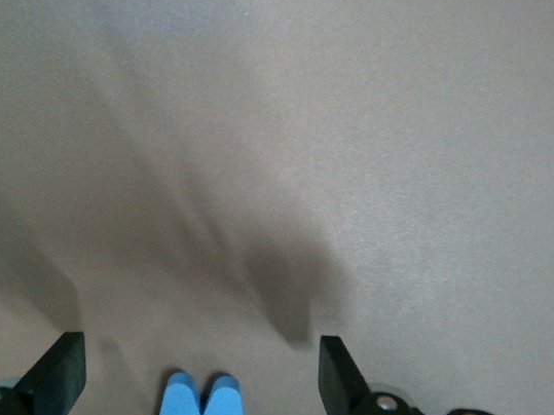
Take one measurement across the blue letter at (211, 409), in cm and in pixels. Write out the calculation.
True size ~ 3.3 cm
Edges: (160, 409), (242, 409)
Size in pixels = 242 - 160 = 82 px
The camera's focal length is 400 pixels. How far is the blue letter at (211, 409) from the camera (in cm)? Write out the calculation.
Distance from the camera = focal length * true size / size in pixels = 400 * 3.3 / 82 = 16.1 cm
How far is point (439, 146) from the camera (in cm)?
14.3
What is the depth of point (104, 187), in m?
0.15
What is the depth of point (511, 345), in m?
0.16
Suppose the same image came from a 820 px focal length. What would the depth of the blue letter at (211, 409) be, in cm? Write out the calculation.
Distance from the camera = focal length * true size / size in pixels = 820 * 3.3 / 82 = 33.0 cm
